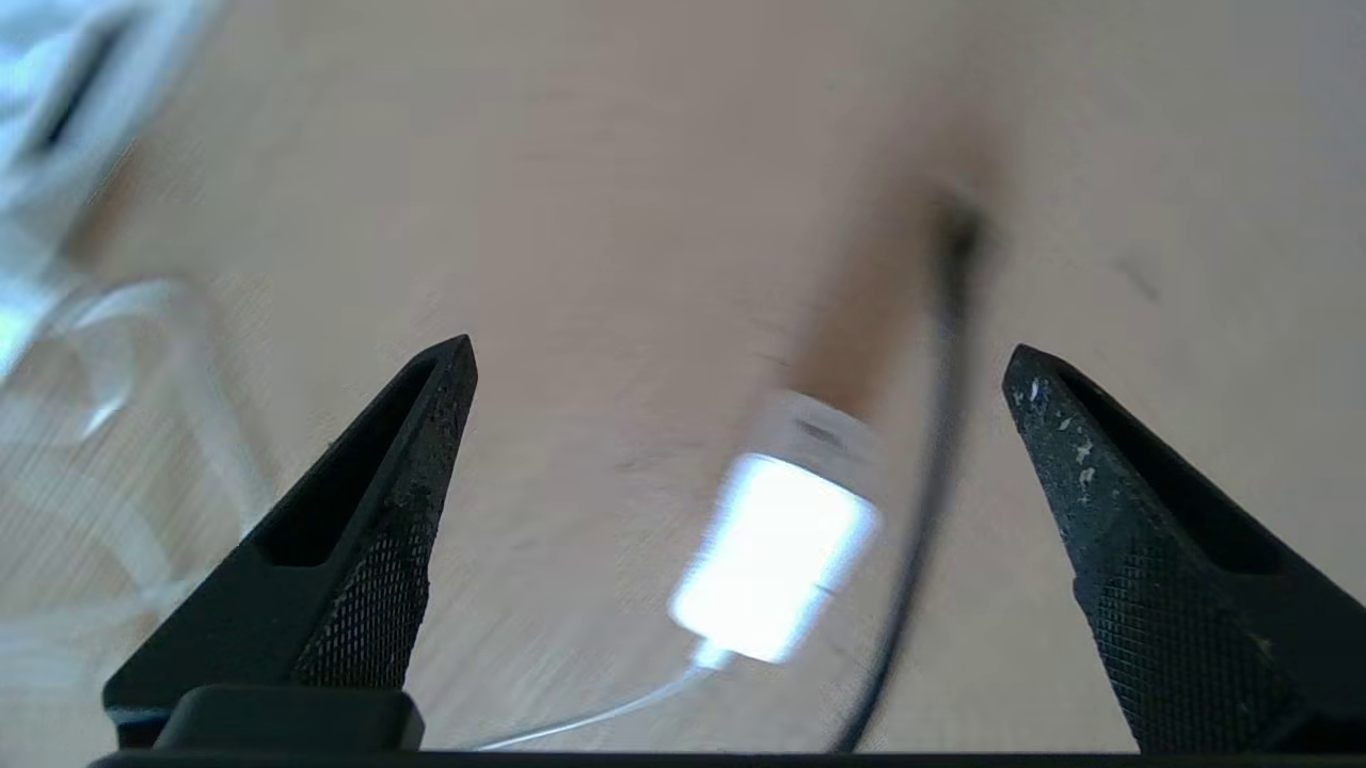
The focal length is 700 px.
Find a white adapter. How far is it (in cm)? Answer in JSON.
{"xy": [794, 524], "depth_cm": 21.8}
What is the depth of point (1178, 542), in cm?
7.5
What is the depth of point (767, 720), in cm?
22.4
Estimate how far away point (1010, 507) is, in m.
0.209
